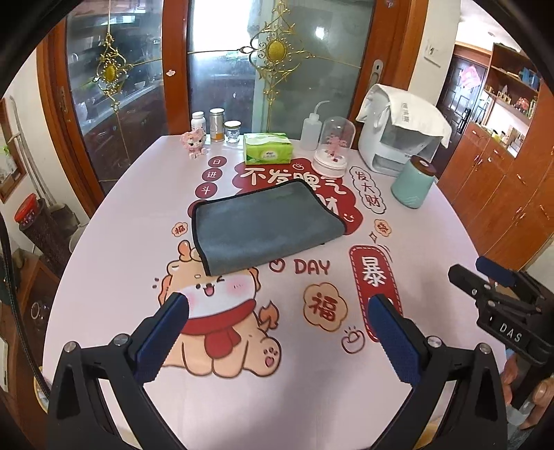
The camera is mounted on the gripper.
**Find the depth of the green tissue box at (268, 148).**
About 21.9 inches

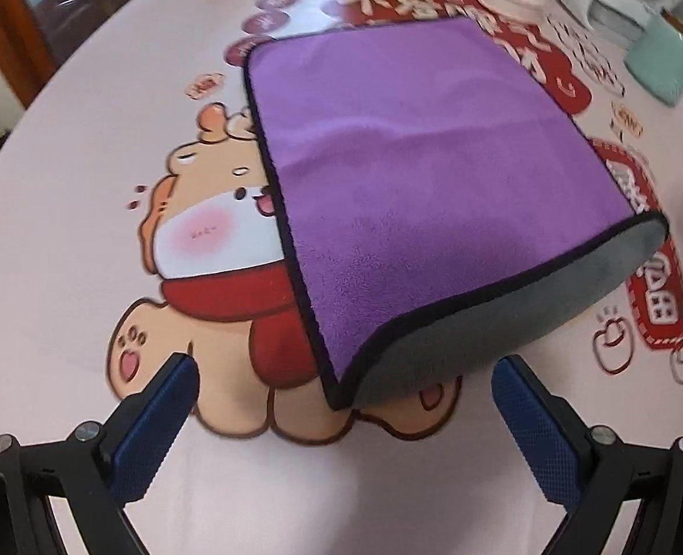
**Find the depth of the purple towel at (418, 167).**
About 9.2 inches

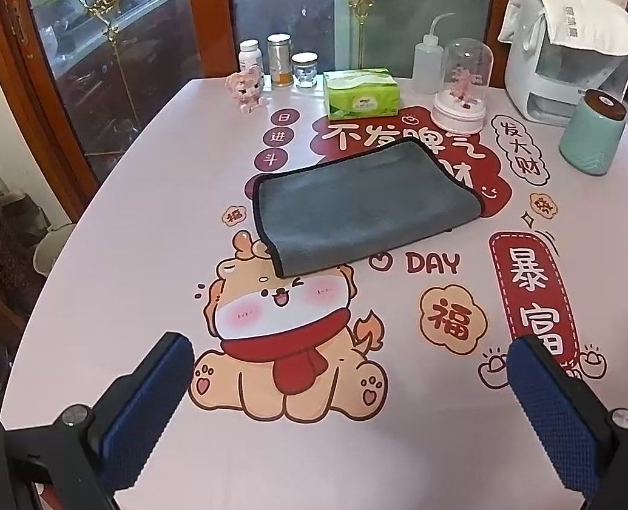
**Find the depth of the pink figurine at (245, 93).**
About 26.5 inches

